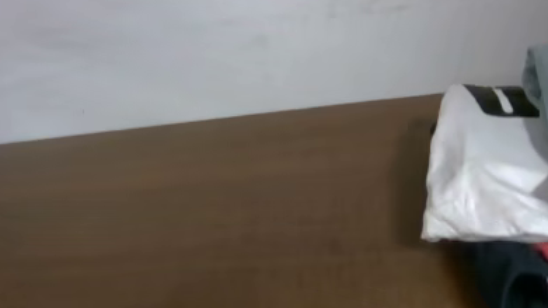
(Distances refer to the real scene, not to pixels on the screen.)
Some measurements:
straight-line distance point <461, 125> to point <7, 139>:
628 millimeters.
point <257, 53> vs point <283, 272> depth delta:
214 millimeters.
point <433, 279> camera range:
329 millimeters.
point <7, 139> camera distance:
682 millimeters.
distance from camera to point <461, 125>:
365 millimeters.
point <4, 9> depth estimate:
575 millimeters.
